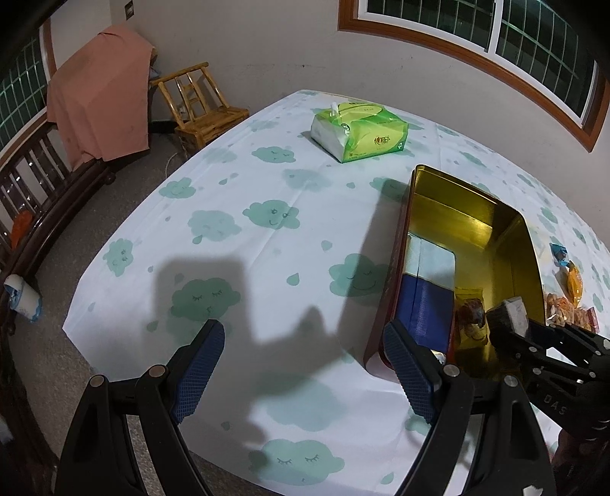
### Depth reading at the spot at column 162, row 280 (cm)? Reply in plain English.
The depth is 21.1 cm.

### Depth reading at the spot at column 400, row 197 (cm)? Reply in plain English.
The depth is 28.1 cm.

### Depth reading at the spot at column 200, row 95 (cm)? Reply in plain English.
The depth is 111.3 cm.

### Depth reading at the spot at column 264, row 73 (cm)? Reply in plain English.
The depth is 106.9 cm.

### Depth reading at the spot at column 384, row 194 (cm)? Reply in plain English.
The depth is 28.4 cm.

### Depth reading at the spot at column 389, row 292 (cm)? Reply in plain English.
The depth is 17.6 cm.

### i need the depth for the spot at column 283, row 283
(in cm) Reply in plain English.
It's 21.3 cm away.

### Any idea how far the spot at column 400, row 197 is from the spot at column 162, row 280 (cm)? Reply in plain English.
29.9 cm or so.

